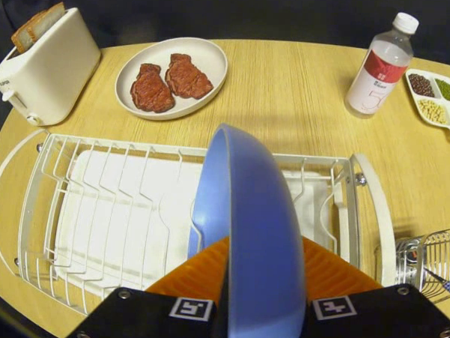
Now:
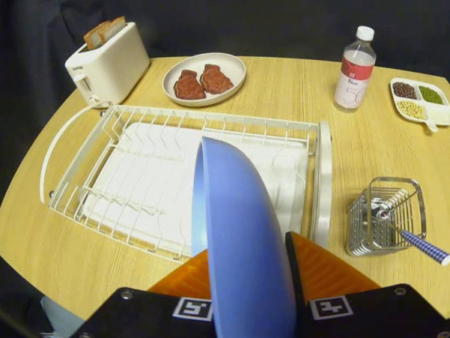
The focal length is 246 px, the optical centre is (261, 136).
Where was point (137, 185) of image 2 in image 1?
[108, 243]
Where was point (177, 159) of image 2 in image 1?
[149, 206]
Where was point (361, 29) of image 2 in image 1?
[401, 18]
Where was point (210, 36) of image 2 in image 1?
[177, 15]
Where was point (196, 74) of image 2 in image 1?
[160, 70]
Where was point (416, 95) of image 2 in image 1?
[434, 92]
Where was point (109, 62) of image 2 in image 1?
[43, 68]
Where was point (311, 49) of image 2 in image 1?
[309, 28]
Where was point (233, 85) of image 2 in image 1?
[213, 84]
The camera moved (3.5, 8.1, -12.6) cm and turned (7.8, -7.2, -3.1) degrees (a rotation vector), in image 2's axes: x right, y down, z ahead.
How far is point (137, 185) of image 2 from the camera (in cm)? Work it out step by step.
Match in image 1: (108, 243)
Lens distortion: too large to triangulate
Depth by eye ≈ 35.8 cm
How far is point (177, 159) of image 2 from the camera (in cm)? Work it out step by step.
Match in image 1: (149, 206)
Lens distortion: too large to triangulate
Depth by eye ≈ 38.9 cm
